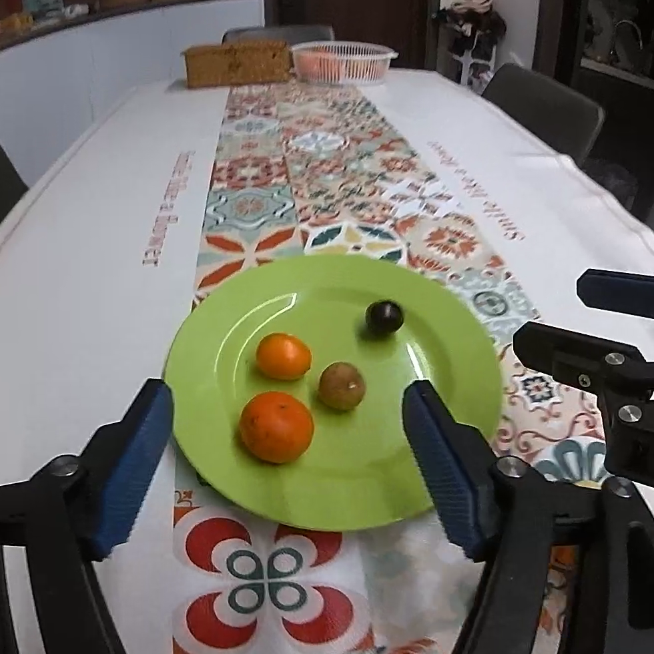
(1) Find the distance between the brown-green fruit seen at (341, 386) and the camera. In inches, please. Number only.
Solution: 9.0
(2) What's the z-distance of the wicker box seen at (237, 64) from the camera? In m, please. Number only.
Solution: 0.869
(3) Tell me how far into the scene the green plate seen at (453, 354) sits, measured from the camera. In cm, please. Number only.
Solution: 25.8
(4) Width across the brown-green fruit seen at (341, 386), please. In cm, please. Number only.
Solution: 2.9
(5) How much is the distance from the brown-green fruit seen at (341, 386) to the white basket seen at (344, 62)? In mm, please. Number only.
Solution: 865
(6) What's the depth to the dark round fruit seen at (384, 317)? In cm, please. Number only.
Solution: 27.1
